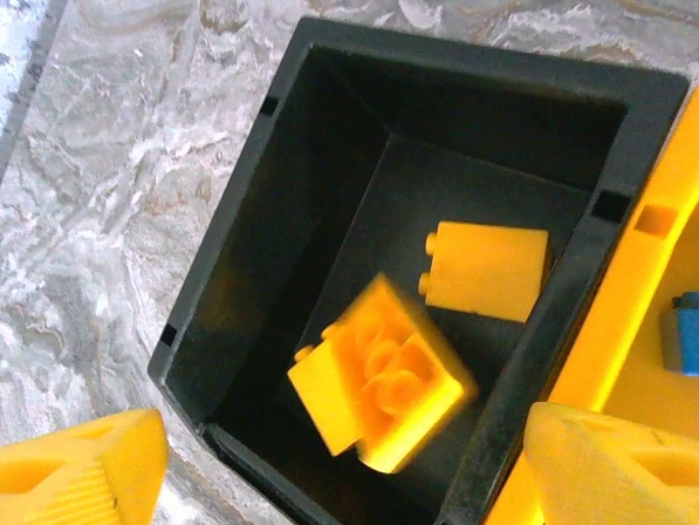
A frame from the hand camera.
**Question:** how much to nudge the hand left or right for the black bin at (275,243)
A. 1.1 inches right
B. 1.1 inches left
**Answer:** B

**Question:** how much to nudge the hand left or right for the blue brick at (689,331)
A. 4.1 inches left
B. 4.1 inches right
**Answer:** B

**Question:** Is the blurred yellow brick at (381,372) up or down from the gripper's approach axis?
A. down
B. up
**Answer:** A

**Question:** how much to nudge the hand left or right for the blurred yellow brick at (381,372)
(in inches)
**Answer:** 0.5 inches right

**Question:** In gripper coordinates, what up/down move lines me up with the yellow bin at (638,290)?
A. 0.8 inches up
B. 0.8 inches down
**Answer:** A

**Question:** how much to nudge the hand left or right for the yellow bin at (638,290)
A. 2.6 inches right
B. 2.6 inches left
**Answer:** A

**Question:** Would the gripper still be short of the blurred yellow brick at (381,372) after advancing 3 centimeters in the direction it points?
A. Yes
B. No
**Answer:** A

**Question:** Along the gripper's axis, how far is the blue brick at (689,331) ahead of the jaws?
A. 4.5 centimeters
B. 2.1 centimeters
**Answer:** A

